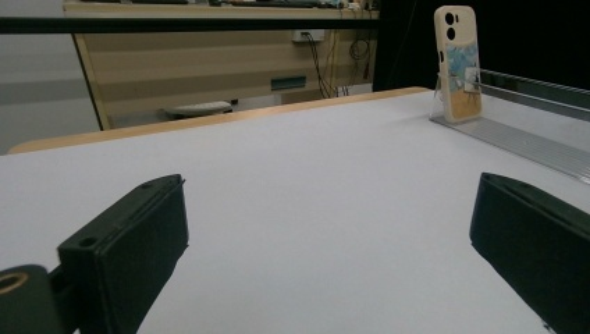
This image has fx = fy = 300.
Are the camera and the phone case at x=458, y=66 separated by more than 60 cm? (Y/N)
N

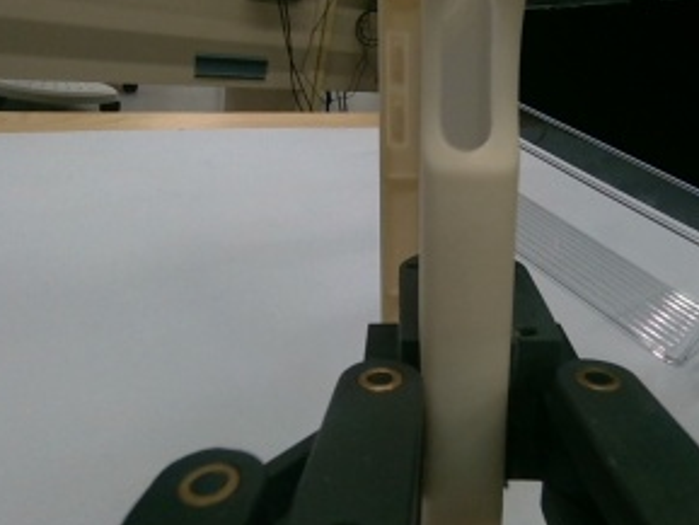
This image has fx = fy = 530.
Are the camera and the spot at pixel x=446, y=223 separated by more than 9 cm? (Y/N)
N

